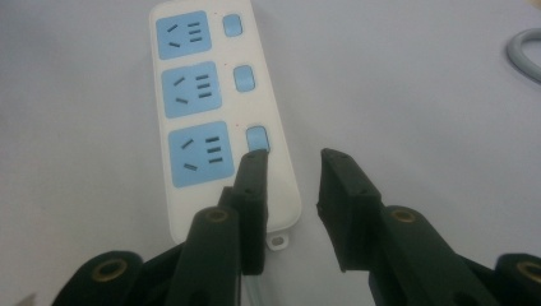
- Depth to point <118, 177>, please.
- ~18.4 cm
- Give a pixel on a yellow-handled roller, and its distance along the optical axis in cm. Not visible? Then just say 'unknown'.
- unknown
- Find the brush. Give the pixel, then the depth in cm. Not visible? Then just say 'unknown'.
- unknown
- Find the strip. Give the pixel, then the depth in cm. Not visible? Then just say 'unknown'.
- <211, 115>, 16.2 cm
